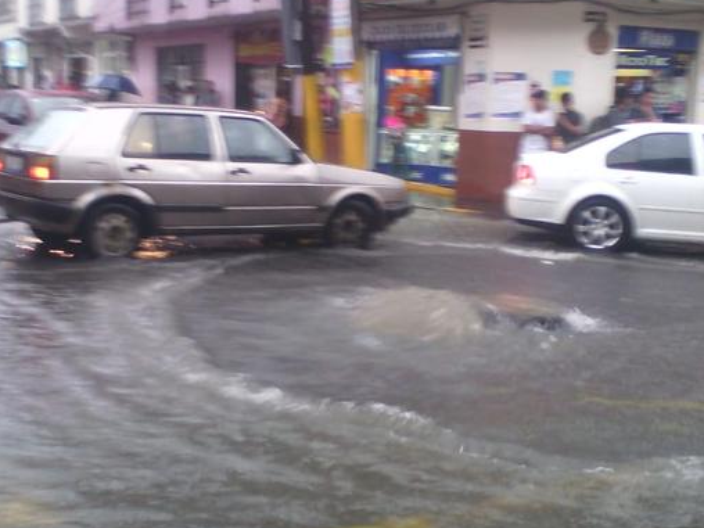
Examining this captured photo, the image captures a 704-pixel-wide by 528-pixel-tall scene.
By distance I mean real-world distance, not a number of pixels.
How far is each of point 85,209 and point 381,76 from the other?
10215mm

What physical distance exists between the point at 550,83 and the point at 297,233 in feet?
21.8

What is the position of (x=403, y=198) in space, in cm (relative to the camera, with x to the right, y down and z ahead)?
(58, -73, 1163)

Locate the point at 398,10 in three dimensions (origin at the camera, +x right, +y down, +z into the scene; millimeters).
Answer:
(802, -4387, 17966)

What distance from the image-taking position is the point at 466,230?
13.5 metres

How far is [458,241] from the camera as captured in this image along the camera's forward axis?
1250 cm

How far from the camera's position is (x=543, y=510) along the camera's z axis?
4.43 metres

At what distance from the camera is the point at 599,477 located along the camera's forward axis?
483 centimetres

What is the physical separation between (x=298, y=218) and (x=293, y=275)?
137 centimetres

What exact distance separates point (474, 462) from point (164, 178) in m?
5.84

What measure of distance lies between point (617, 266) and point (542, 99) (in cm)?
518

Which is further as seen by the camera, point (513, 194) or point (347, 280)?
point (513, 194)

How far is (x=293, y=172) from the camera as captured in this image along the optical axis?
10783mm

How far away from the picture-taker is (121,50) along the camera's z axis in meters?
30.0

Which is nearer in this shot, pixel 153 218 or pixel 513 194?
pixel 153 218

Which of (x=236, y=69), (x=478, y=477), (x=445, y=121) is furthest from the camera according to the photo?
(x=236, y=69)

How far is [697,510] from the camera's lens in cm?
446

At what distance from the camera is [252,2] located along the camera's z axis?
70.1 feet

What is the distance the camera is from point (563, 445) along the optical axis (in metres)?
5.25

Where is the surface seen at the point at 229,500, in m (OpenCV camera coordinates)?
(-0.52, 1.00, 4.40)

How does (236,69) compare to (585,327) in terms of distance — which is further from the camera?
(236,69)

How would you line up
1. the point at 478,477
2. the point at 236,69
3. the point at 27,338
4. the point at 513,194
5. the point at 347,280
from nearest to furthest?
the point at 478,477, the point at 27,338, the point at 347,280, the point at 513,194, the point at 236,69

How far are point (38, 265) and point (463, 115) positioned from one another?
8882 millimetres
